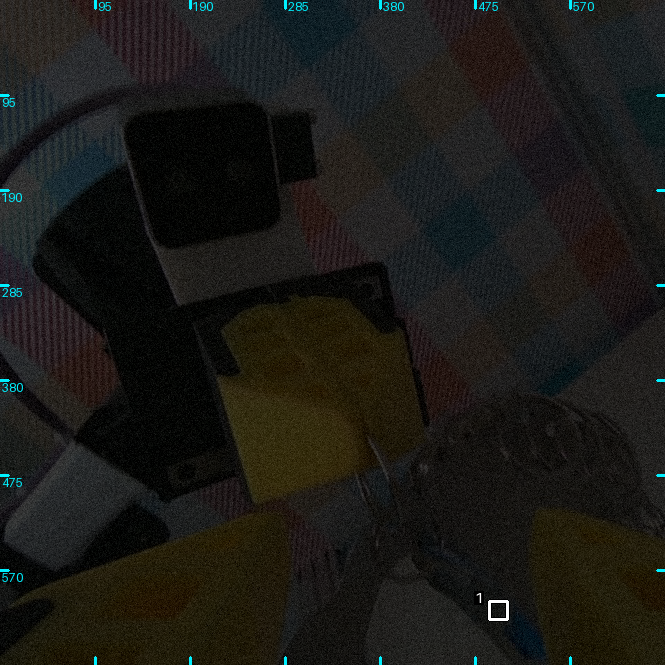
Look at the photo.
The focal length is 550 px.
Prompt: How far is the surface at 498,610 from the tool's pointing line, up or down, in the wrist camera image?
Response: 46 mm down.

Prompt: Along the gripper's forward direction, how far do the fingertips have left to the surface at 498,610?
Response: 21 mm.

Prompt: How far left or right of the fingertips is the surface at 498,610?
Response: 23 mm right.

